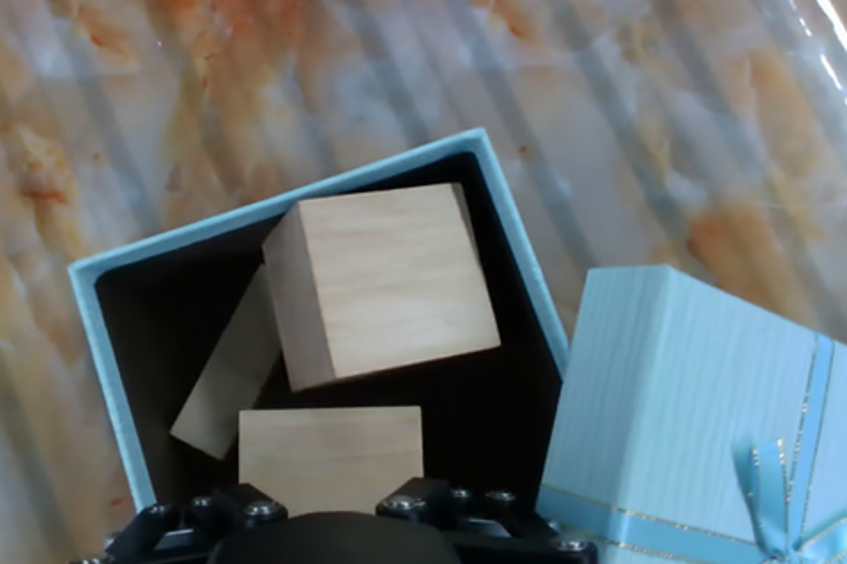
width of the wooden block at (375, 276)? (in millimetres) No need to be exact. 76 mm
